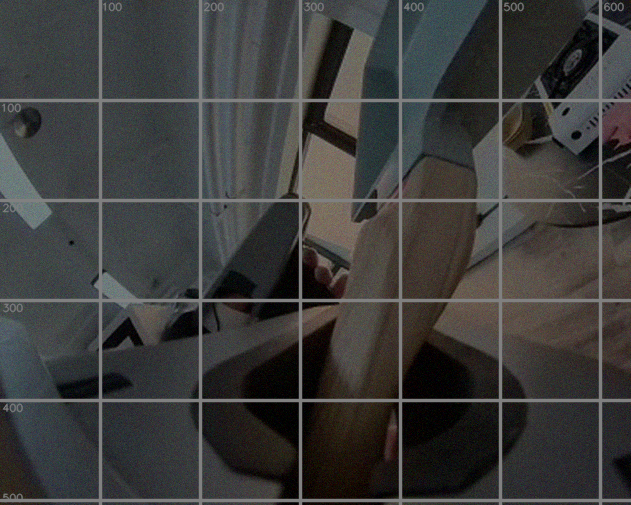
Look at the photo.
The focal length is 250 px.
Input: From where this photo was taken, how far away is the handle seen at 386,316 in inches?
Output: The camera is 2.6 inches from the handle seen at 386,316.
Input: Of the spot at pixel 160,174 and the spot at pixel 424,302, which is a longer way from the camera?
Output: The spot at pixel 160,174, it's more distant.
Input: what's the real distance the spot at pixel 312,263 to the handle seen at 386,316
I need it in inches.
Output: 5.4 inches or so.
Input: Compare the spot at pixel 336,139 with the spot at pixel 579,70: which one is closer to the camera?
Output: The spot at pixel 579,70, it seems.
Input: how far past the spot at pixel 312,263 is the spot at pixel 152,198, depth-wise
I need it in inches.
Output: About 111.6 inches further away.
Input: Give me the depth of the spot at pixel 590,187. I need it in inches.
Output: I'd estimate 10.6 inches.
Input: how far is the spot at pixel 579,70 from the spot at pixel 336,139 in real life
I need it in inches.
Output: approx 71.2 inches
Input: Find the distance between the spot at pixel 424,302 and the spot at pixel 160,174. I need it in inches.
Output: Straight line: 141.8 inches.
